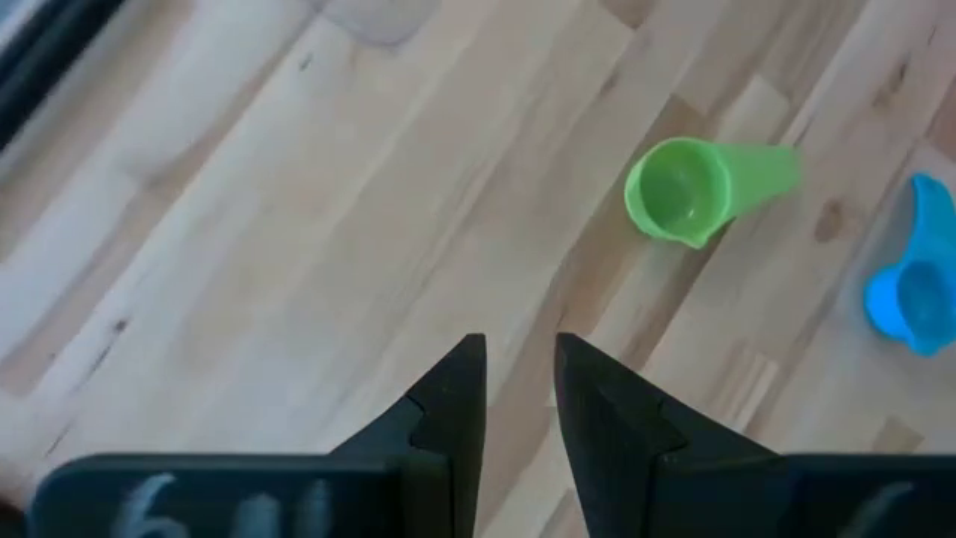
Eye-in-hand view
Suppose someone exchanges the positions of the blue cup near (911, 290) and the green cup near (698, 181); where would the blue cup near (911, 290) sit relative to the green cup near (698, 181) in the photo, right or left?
left
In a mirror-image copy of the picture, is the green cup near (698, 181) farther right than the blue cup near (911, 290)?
yes
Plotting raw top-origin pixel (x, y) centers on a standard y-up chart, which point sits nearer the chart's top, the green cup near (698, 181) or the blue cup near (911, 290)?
the blue cup
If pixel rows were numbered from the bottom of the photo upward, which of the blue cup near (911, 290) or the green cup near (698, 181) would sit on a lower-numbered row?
the blue cup
